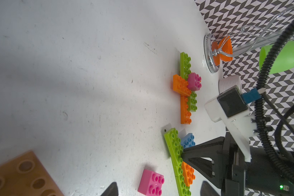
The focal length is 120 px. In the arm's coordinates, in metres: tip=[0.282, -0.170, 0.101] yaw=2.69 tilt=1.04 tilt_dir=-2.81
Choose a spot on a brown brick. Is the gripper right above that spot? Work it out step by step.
Brown brick: at (19, 186)
Where the gripper would land: (102, 167)
Offset right in the image ≈ -0.068 m
Offset up in the image ≈ 0.000 m
Image right, in the arm's axes = (cos(yaw), sin(yaw)) = (cos(2.69), sin(2.69)) = (-0.900, 0.436)
Image up, in the arm's axes = (-sin(yaw), cos(yaw)) = (-0.436, -0.900)
Move = offset right * image right + offset up * image up = -0.068 * (-0.900, 0.436) + 0.000 * (-0.436, -0.900) = (0.061, -0.030) m
New position = tip + move = (0.282, -0.170) + (0.061, -0.030) = (0.343, -0.200) m
Length of the move = sqrt(0.061^2 + (-0.030)^2) = 0.068 m
Lined up (within 0.02 m)? 0.068 >= 0.02, so no
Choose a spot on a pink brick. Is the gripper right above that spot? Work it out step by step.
Pink brick: at (150, 183)
Where the gripper would land: (102, 167)
Offset right in the image ≈ 0.072 m
Offset up in the image ≈ -0.031 m
Image right, in the arm's axes = (cos(yaw), sin(yaw)) = (cos(2.69), sin(2.69)) = (-0.900, 0.436)
Image up, in the arm's axes = (-sin(yaw), cos(yaw)) = (-0.436, -0.900)
Move = offset right * image right + offset up * image up = 0.072 * (-0.900, 0.436) + (-0.031) * (-0.436, -0.900) = (-0.051, 0.059) m
New position = tip + move = (0.282, -0.170) + (-0.051, 0.059) = (0.231, -0.111) m
Length of the move = sqrt((-0.051)^2 + 0.059^2) = 0.078 m
Lined up (within 0.02 m)? 0.078 >= 0.02, so no
